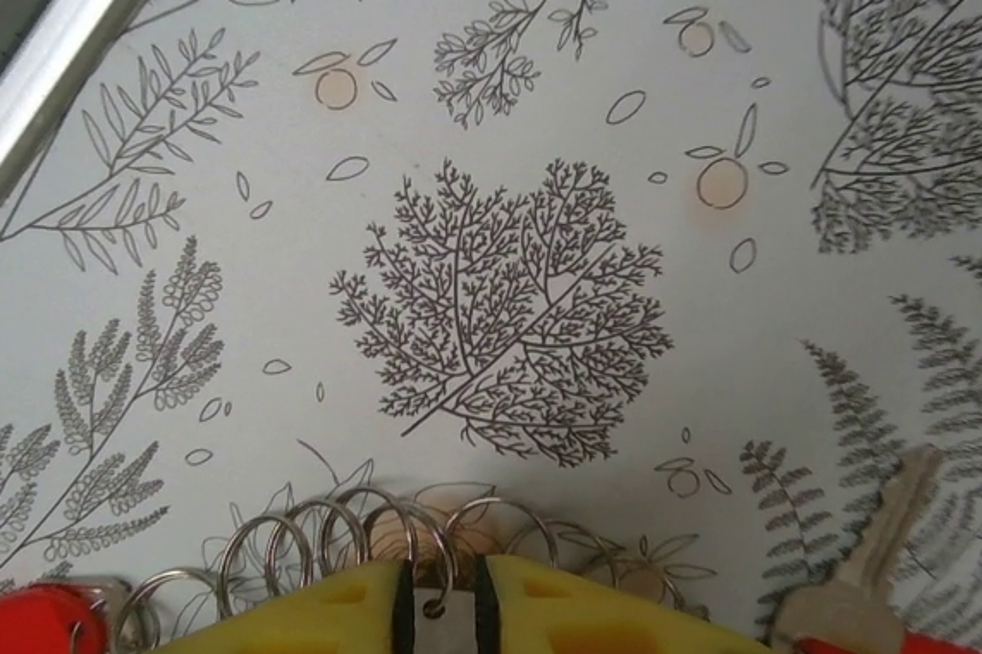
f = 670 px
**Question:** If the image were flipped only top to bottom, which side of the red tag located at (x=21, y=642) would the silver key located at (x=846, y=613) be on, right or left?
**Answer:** Right

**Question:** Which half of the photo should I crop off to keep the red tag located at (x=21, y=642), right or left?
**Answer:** Right

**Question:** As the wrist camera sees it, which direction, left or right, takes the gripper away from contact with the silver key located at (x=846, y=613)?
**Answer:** Left

